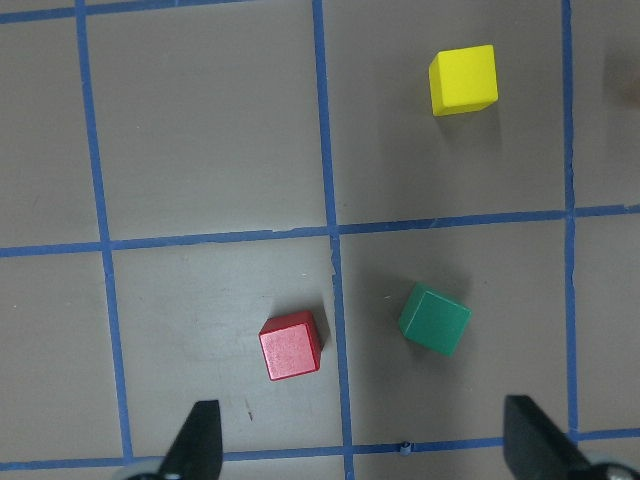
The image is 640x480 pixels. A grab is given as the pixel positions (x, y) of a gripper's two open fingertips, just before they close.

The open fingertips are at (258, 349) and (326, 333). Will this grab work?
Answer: Yes

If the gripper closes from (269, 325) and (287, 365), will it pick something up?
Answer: No

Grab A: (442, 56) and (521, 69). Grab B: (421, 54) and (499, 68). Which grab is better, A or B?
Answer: B

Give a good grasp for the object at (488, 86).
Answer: [[453, 40], [468, 126]]

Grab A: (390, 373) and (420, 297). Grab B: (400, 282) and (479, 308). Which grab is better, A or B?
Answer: B

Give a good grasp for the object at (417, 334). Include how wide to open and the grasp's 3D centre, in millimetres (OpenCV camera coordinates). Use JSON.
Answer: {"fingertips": [[412, 349], [454, 280]], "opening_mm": 84, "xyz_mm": [107, 78, 478]}

